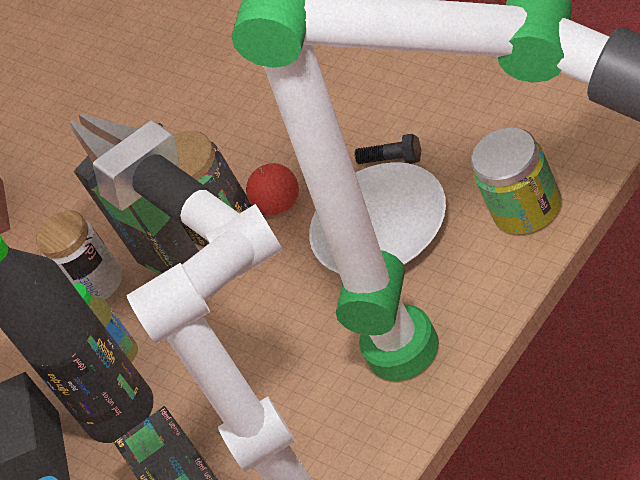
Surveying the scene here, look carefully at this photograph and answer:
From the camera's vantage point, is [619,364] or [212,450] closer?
[212,450]

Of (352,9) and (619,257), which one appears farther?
(619,257)

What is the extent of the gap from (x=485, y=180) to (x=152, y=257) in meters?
0.426

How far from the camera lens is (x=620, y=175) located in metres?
2.073

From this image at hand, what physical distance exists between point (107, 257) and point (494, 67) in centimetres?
51.6

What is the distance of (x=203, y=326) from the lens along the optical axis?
169.2cm

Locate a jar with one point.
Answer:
(80, 253)

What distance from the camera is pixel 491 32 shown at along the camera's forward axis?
1.696 metres

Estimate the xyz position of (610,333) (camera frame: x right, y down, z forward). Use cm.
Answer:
(43.5, 14.0, 279.9)

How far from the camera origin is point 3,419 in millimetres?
2055

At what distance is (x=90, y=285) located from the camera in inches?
87.02

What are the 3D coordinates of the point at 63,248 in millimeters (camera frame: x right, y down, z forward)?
(-297, 10, 2164)

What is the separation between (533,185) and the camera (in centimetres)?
201.3

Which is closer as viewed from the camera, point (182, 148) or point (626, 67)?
point (626, 67)

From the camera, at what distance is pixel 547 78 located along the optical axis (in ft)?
5.696

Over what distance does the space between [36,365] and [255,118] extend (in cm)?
50.4

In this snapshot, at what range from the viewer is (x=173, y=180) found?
1.829 meters

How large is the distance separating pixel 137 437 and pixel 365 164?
456 millimetres
